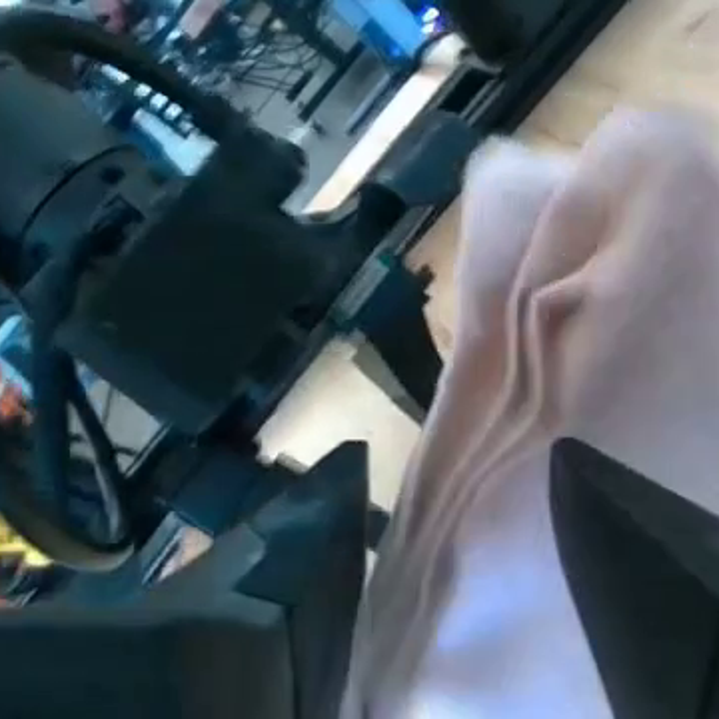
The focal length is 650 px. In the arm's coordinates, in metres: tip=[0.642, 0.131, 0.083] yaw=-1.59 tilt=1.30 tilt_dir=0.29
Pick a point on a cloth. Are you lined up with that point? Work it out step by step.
Cloth: pixel (670, 338)
Where the gripper would land if it went straight down: (698, 611)
Offset right in the image ≈ 0.021 m (measured in the arm's xy plane; from this camera angle, the point appears left of the landing spot)
Offset up in the image ≈ 0.065 m
Image right, in the arm's axes = (cos(yaw), sin(yaw)) = (cos(-1.59), sin(-1.59)) = (-0.019, -1.000)
Image up, in the arm's axes = (-sin(yaw), cos(yaw)) = (1.000, -0.019)
Move = offset right × image right + offset up × image up = 0.021 × (-0.019, -1.000) + 0.065 × (1.000, -0.019) = (0.065, -0.022) m
Goal = tip + move = (0.642, 0.131) + (0.065, -0.022) = (0.707, 0.109) m
Length of the move = √(0.065² + (-0.022)²) = 0.069 m
Lined up (within 0.02 m)? 0.069 ≥ 0.02, so no
